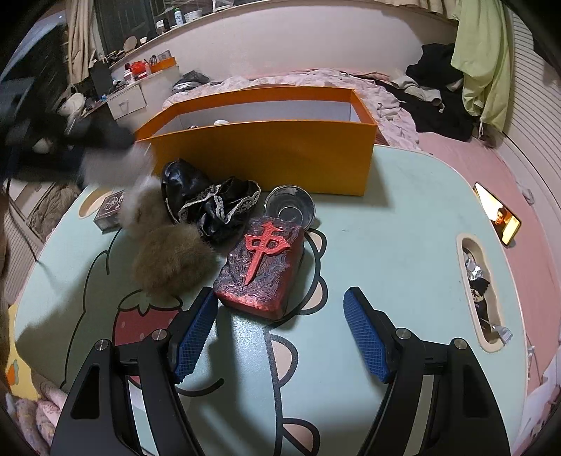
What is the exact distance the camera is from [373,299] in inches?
4.65

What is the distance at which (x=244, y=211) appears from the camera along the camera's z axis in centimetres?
15.7

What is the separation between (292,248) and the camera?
4.82 inches

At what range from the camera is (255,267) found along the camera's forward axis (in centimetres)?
11.4

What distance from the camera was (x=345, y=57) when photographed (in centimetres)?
88.5

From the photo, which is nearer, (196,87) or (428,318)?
(428,318)

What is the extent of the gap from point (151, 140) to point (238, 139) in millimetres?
83

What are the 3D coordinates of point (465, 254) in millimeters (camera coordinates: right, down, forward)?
(151, 15, 129)

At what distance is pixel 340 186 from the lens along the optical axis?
0.542 ft

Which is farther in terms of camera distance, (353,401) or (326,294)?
(326,294)

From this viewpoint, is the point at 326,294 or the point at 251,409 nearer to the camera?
the point at 251,409

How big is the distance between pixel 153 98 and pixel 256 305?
1.475 metres

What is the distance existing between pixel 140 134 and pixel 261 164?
0.536 ft

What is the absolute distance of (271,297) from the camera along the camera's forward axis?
10.5cm

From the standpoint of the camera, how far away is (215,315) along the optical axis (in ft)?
0.357

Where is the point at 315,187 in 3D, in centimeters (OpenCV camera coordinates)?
(2.8, -4.0, 17.1)

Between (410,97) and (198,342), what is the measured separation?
3.818 ft

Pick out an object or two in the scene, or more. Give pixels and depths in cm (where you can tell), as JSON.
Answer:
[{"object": "red carved block", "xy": [261, 267], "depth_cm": 11.6}, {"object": "black lace-trimmed cloth", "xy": [210, 203]}, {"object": "small glass dish", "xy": [289, 209]}]
